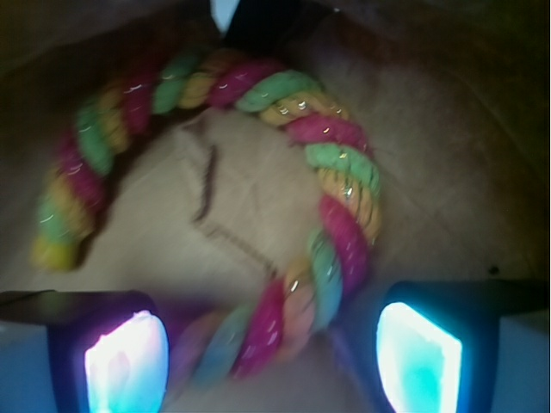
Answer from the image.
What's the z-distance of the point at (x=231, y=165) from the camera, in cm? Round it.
9

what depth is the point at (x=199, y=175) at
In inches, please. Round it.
4

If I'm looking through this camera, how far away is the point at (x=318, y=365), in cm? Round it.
8

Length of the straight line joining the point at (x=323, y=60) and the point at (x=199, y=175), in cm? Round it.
5

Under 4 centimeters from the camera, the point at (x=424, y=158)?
no

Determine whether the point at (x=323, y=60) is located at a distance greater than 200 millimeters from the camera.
no

